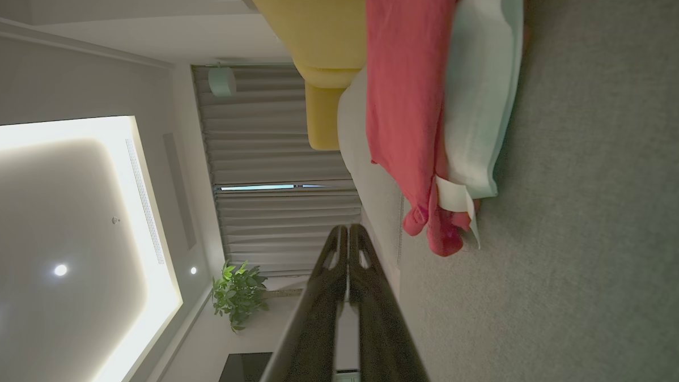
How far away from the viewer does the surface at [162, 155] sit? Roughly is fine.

~323 cm

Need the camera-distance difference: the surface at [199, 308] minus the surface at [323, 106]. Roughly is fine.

~85 cm

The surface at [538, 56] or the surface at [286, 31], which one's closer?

The surface at [538, 56]

